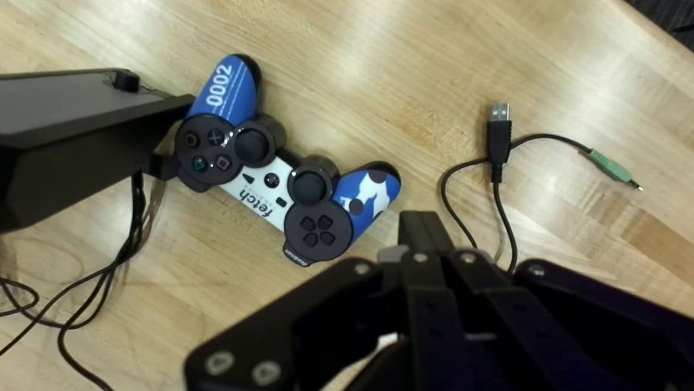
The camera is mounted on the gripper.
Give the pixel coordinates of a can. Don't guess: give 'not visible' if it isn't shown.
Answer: not visible
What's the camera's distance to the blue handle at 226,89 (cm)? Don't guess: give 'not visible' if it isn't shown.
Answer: 26.8
